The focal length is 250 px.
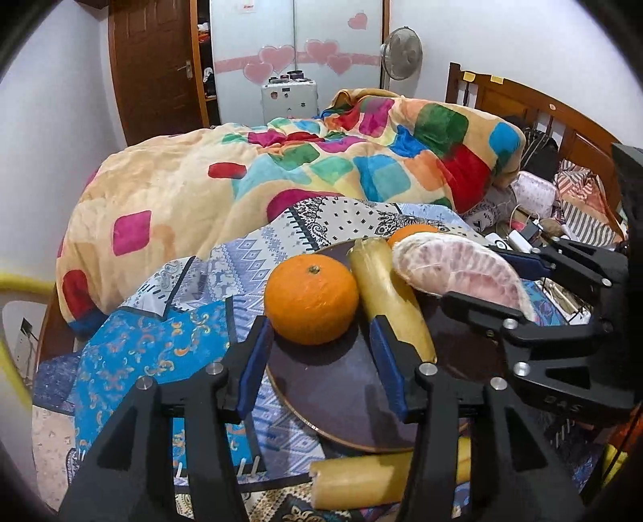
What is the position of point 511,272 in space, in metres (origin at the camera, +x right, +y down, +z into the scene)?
(0.124, 0.009, 0.127)

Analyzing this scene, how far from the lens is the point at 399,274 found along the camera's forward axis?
153mm

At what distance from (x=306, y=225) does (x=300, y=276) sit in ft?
0.592

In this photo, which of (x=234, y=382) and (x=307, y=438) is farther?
(x=307, y=438)

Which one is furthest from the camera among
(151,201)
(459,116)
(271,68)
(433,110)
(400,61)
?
(271,68)

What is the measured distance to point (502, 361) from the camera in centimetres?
8.4

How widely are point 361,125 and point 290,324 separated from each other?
81.8cm

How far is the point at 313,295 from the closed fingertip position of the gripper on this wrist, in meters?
0.024

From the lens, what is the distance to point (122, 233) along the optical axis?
0.341m

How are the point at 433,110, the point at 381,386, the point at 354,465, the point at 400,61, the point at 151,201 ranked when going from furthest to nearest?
the point at 400,61 > the point at 433,110 > the point at 151,201 > the point at 381,386 > the point at 354,465

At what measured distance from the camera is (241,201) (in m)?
0.362

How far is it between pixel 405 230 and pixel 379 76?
2.157m

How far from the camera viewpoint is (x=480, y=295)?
128 millimetres

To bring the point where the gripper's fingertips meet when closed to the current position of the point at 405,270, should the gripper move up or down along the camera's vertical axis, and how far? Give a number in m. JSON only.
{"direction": "up", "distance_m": 0.027}

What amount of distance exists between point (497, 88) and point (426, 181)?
1132 millimetres

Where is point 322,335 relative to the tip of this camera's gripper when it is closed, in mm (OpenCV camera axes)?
(0, 15, 25)

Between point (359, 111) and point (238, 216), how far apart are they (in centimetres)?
70.4

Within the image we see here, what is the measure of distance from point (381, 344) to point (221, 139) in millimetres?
744

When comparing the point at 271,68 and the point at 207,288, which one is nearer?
the point at 207,288

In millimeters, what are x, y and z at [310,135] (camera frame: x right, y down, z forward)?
(-42, -413, 757)

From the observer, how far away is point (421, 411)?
62 mm

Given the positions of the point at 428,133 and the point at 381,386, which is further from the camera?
the point at 428,133

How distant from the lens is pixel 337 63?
1500 mm

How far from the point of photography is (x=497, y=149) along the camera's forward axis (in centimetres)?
43.0

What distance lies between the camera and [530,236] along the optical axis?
490mm

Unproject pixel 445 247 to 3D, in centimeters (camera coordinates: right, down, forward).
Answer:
(7.8, -0.7, 14.4)

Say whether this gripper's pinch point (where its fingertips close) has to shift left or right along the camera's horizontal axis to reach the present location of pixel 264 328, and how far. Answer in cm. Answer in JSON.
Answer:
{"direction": "left", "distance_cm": 2.6}
